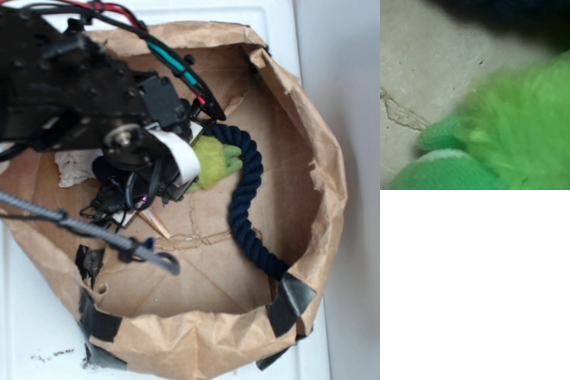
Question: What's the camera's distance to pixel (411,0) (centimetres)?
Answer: 9.9

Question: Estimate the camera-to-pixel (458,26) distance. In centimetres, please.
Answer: 10.3

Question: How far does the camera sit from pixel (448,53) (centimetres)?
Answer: 10.0

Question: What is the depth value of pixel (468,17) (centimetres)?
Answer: 10.5

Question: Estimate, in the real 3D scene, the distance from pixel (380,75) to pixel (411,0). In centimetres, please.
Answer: 2.6

